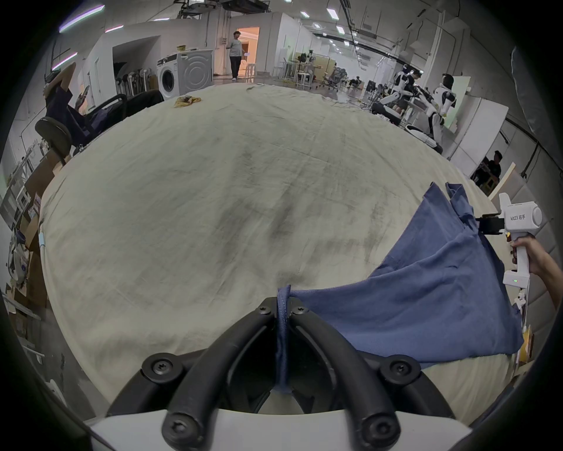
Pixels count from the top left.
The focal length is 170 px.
Question: what is distance of the spot at (339,141) to the camera
Answer in a sentence.
Answer: Relative to the camera, the spot at (339,141) sits at a depth of 29.8 cm.

Question: Judging by depth only, is the spot at (281,231) nearer to the viewer than the spot at (236,306)?
Answer: no

Question: What distance separates the spot at (335,186) from the spot at (339,141)? Answer in a sentence.
Answer: The vector from the spot at (335,186) to the spot at (339,141) has a length of 16.6 cm.

Question: How much extra distance from the camera does the spot at (376,113) have compared with the spot at (279,299)? Answer in a sentence.
Answer: Behind the spot at (279,299), at a greater camera distance, sits the spot at (376,113), by 251.3 cm.

Question: Depth estimate for the spot at (335,186), please. Answer in a sentence.
Answer: The spot at (335,186) has a depth from the camera of 19.9 cm.

Question: Estimate the distance that separates the spot at (281,231) and the spot at (376,113). Answer in a sentence.
Answer: The spot at (281,231) and the spot at (376,113) sit about 395.9 cm from each other.

Question: Compute the depth of the spot at (200,309) in camera coordinates. Answer in a sentence.
Answer: As far as I can tell, the spot at (200,309) is 9.8 cm from the camera.

